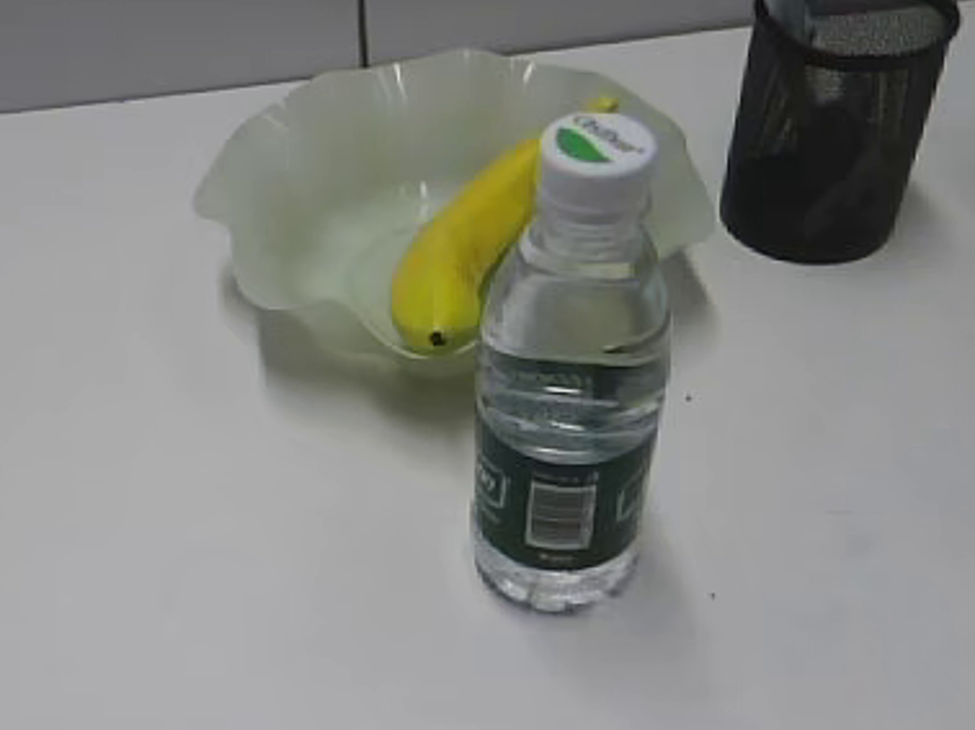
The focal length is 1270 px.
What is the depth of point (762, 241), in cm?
57.6
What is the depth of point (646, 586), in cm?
44.6
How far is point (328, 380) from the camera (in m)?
0.532
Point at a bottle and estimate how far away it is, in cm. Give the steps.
Location: (576, 318)
Edges: (481, 356), (666, 368)
Size in the image = sqrt((666 - 481)^2 + (368 - 356)^2) = 185 px
Actual size ≈ 5.3 cm
Distance from the camera = focal length * actual size / size in the image = 1270 * 5.3 / 185 = 36.4 cm
